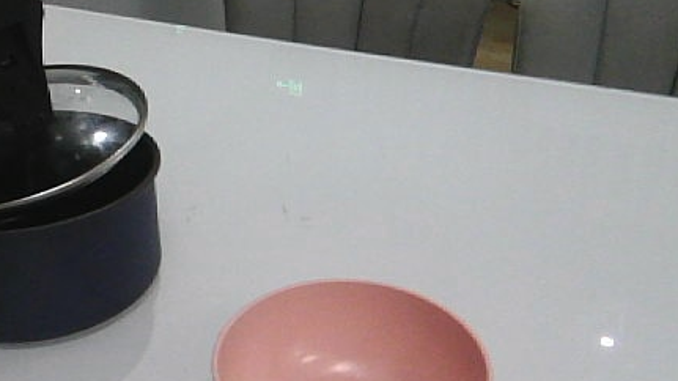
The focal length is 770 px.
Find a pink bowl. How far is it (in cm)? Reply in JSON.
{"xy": [318, 337], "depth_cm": 43.8}
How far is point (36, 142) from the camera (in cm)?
48.4
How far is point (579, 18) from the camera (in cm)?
117.3
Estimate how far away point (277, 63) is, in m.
0.906
